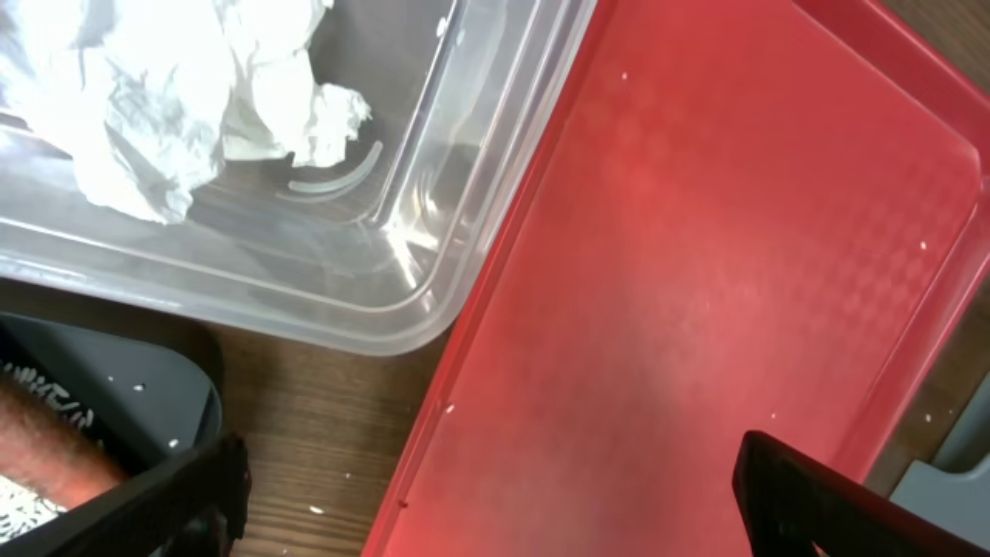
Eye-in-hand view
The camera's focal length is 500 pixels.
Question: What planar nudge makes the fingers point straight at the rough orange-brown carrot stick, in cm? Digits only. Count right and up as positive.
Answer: (-16.2, -6.8)

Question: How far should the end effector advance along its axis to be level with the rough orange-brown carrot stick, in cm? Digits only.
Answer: 6.3

